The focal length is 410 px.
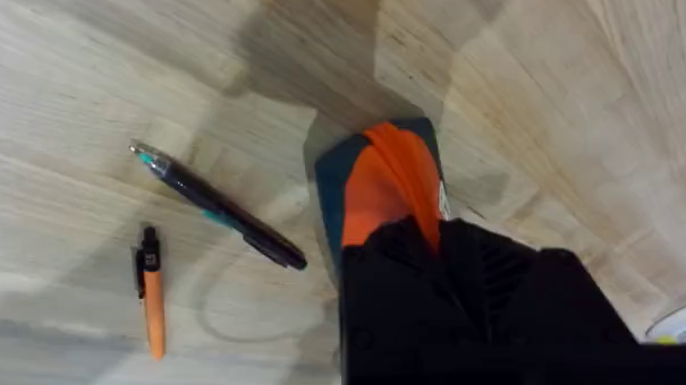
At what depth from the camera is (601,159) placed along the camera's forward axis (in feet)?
1.110

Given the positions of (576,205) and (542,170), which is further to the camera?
(576,205)

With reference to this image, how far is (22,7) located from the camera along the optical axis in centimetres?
15.7

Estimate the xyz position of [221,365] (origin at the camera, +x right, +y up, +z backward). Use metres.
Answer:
(-0.112, -0.159, -0.375)

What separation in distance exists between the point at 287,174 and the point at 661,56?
260 mm

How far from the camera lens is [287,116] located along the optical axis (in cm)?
22.4

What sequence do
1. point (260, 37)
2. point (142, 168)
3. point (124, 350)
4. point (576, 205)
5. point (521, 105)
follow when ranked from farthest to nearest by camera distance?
1. point (576, 205)
2. point (124, 350)
3. point (521, 105)
4. point (142, 168)
5. point (260, 37)

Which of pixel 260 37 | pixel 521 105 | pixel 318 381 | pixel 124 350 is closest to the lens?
pixel 260 37

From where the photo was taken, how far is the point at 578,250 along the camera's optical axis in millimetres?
434

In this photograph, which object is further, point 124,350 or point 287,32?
point 124,350

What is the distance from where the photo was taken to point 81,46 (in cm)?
17.2

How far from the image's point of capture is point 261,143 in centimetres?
23.0

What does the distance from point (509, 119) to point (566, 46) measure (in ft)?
0.170

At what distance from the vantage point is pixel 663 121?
0.330 m

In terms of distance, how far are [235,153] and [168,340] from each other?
7.38 inches

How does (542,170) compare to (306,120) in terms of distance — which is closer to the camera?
(306,120)

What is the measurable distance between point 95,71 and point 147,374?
27.5cm

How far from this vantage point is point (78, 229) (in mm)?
231

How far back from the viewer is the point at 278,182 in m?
0.253

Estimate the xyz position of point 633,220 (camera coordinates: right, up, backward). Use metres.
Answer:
(0.294, -0.028, -0.425)

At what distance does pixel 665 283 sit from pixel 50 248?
70.8 cm

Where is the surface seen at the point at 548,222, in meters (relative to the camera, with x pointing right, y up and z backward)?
(0.186, -0.027, -0.379)

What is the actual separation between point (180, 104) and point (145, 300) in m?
0.149
